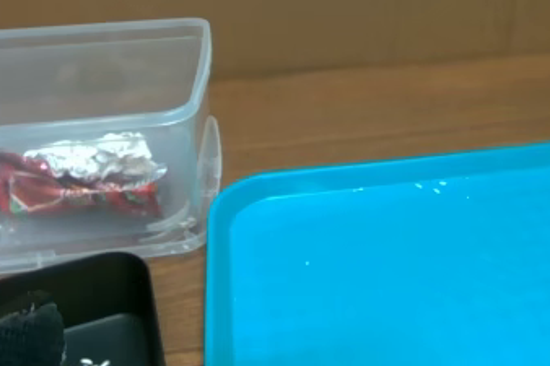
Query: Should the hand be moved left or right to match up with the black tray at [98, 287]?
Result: That's left.
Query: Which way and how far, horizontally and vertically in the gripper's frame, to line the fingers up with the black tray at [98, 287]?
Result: To center the black tray at [98, 287] on the tool axis, the gripper moves 12.4 cm left and 13.9 cm down.
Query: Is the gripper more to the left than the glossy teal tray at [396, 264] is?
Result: yes
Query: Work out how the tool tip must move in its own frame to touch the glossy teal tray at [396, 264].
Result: Move the gripper 5.3 cm right, 15.4 cm down and 20.1 cm forward.
